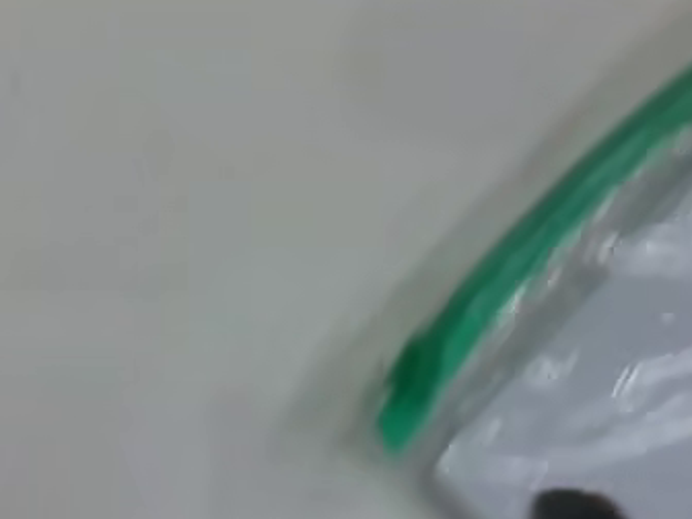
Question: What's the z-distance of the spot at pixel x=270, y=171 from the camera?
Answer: 25.8 cm from the camera.

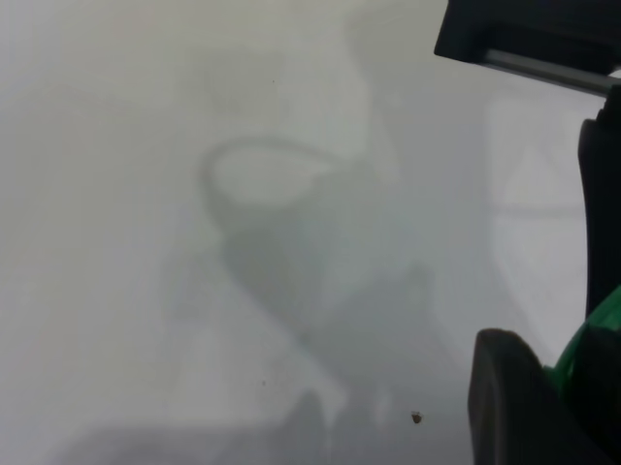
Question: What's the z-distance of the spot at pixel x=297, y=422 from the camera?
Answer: 23.6 cm from the camera.

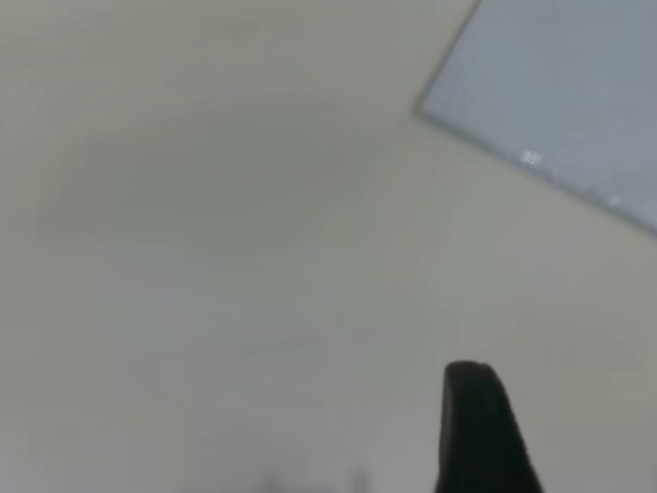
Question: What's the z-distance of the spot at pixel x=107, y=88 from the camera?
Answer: 54.9 cm from the camera.

